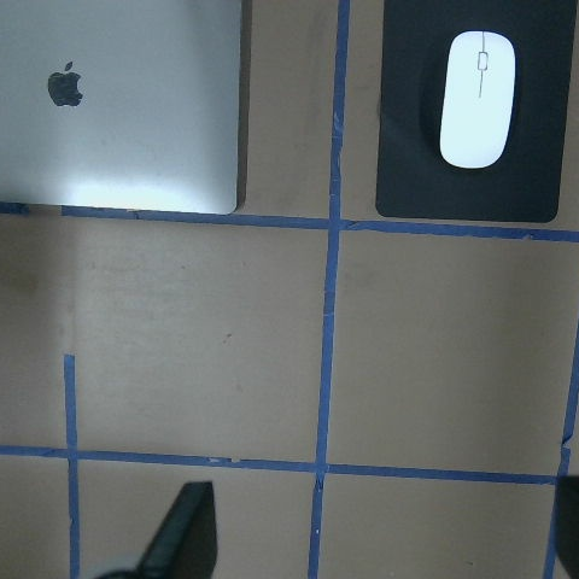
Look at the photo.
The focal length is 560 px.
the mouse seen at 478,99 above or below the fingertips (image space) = above
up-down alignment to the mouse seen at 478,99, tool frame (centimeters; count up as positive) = 18
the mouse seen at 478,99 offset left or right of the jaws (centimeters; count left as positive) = -10
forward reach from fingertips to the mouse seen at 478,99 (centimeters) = 33
